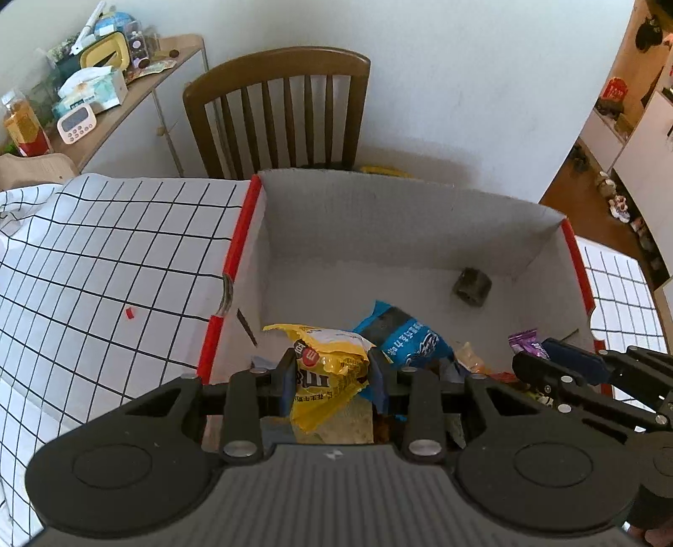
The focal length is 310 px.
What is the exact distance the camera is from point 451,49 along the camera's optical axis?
663 millimetres

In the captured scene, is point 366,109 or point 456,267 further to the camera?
point 366,109

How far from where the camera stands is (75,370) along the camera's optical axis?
9.44 inches

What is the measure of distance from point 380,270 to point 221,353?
7.38 inches

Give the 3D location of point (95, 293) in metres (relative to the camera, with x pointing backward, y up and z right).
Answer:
(-0.286, -0.015, -0.275)

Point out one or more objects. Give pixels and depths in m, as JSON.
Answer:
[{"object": "side shelf", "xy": [139, 88], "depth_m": 0.508}, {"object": "grey cardboard box", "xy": [395, 219], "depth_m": 0.263}, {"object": "yellow snack packet", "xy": [332, 362], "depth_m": 0.130}, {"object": "blue snack bag", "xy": [410, 341], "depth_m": 0.173}, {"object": "small brown wrapped sweet", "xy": [471, 288], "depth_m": 0.284}, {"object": "wooden chair", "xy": [290, 115], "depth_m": 0.740}]

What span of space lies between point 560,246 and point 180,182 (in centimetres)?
45.0

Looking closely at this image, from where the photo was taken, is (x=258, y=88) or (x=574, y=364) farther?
(x=258, y=88)

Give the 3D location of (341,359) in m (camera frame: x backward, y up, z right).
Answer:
(-0.131, -0.033, 0.003)

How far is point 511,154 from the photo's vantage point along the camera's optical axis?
0.946 m

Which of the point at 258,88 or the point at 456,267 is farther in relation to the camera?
the point at 258,88

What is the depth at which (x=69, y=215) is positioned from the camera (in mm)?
345

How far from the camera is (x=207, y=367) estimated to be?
0.158 metres

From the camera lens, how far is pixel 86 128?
0.404 meters

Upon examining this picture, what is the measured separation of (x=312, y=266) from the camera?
31.4 cm

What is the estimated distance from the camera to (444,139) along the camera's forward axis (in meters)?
0.951

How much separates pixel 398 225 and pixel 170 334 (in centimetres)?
23.5

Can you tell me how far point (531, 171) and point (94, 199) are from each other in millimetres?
1325
